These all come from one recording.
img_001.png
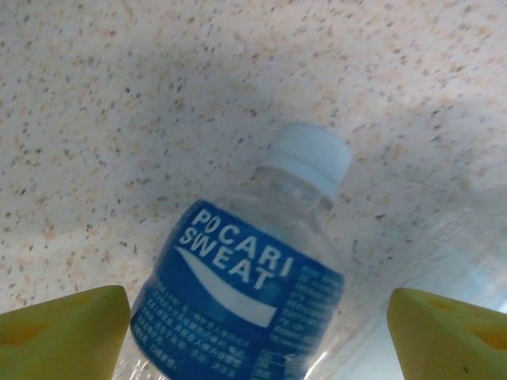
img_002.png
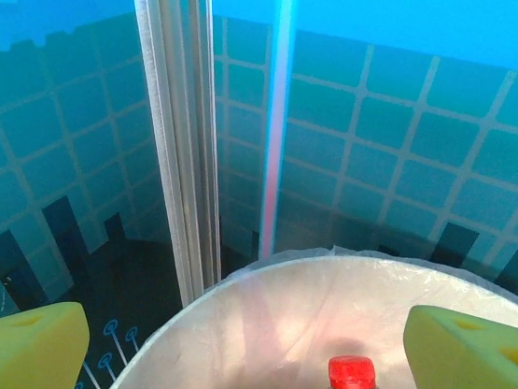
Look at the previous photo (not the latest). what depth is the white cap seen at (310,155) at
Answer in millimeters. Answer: 106
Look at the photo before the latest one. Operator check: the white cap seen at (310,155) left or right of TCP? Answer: right
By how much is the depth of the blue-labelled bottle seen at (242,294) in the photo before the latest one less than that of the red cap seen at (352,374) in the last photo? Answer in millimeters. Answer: 154
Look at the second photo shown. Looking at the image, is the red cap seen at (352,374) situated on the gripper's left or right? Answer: right
